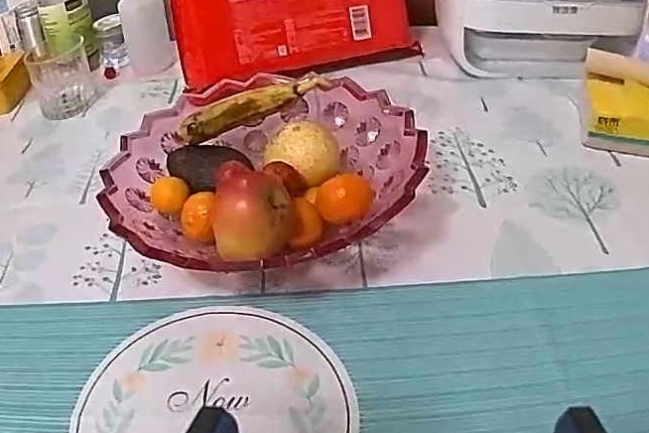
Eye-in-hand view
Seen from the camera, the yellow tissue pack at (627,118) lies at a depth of 580 millimetres.
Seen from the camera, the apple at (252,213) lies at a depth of 414 millimetres.
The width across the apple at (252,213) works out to 58 millimetres.
